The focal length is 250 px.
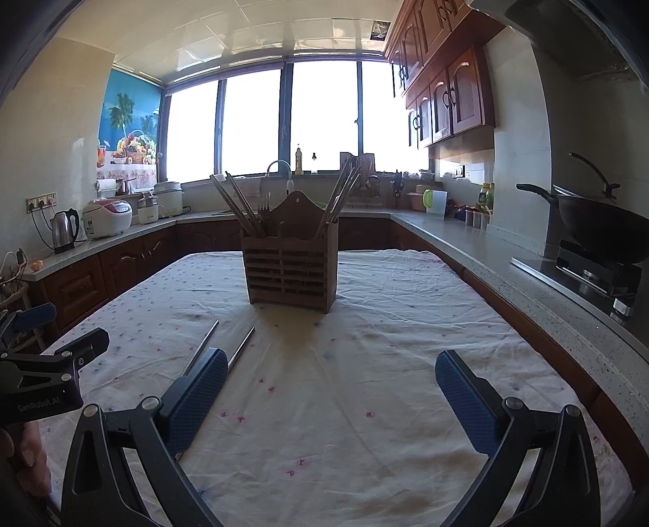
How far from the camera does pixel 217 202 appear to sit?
1.96 m

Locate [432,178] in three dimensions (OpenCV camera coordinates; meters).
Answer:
(0.877, -0.861, 1.898)

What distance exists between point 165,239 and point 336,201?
4.883ft

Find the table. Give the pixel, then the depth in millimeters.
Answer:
(389, 307), 402 millimeters

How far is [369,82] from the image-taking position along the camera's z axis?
1.73 m

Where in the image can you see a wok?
[600, 231]

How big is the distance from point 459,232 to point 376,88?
1793 millimetres

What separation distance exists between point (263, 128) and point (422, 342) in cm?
229.0

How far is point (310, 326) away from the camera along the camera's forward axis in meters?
0.35

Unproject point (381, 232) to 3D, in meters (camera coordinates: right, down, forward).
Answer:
(0.308, -0.273, 1.461)

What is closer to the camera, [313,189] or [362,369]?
[362,369]

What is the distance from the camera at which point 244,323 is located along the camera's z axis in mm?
352

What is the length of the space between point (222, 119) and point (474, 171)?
220.0 centimetres

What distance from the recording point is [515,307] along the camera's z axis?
33.5 cm

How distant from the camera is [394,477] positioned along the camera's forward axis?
0.14m

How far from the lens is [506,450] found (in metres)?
0.04

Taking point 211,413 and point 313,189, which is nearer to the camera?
point 211,413

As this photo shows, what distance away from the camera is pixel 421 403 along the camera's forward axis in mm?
207

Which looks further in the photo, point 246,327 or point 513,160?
point 513,160
